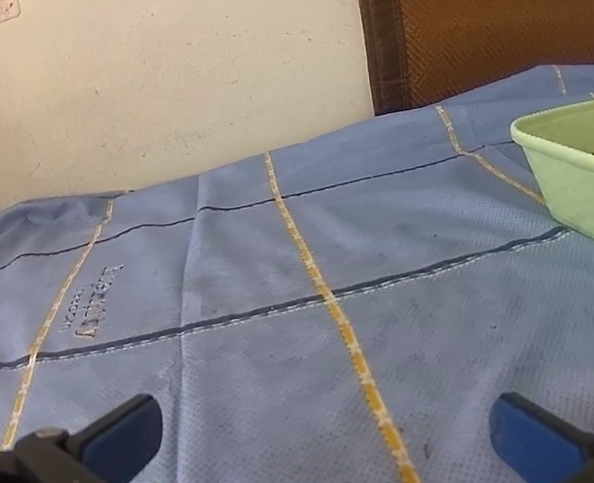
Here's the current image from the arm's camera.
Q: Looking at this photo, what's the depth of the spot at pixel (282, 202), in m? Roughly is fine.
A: 0.39 m or so.
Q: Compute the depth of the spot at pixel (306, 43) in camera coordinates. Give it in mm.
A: Its depth is about 459 mm.
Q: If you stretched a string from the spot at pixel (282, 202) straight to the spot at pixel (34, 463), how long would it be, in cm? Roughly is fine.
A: About 32 cm, straight-line.
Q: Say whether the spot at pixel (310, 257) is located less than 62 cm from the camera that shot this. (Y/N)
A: Y
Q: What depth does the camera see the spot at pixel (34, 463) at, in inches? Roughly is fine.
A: Roughly 3 in.
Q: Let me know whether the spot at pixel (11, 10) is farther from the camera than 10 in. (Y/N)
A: Y
